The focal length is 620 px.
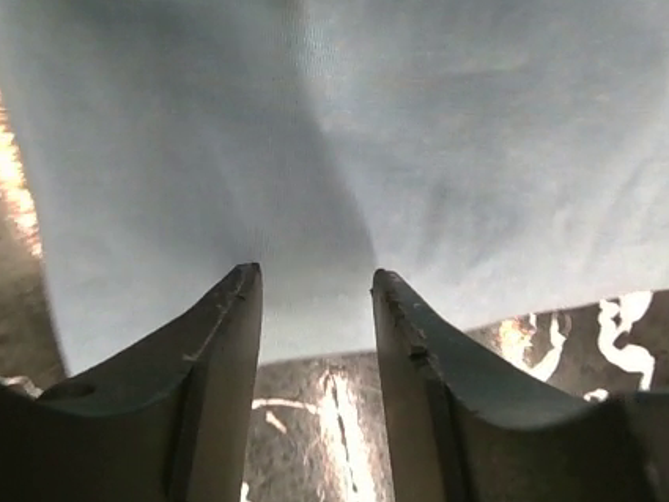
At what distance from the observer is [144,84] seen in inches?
5.38

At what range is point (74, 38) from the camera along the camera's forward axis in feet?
0.43

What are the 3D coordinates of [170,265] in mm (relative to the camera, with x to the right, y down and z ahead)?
(-42, 3, 156)

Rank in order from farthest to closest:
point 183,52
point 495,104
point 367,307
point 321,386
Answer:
1. point 321,386
2. point 367,307
3. point 495,104
4. point 183,52

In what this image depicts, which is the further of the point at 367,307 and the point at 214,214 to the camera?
the point at 367,307

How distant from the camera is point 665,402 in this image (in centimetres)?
3.5

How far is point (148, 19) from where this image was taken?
5.20 inches

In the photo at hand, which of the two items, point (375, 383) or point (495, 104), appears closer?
point (495, 104)

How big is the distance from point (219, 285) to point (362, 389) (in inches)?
4.09

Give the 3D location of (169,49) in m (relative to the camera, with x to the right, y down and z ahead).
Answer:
(-0.038, -0.046, 0.135)

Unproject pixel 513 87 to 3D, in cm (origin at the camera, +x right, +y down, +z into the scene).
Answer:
(4.6, -4.2, 15.6)

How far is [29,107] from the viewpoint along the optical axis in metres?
0.14

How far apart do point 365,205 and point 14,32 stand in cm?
9.3

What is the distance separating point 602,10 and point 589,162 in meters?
0.04

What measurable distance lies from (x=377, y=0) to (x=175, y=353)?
0.307 ft

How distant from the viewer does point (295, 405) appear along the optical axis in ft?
0.71

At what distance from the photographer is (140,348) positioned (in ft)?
0.31

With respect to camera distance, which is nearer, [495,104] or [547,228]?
[495,104]

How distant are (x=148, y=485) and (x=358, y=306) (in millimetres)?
120

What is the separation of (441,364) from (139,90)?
9.3 cm

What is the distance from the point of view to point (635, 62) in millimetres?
157

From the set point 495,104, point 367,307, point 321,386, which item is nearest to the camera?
point 495,104

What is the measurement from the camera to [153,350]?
9.3 cm
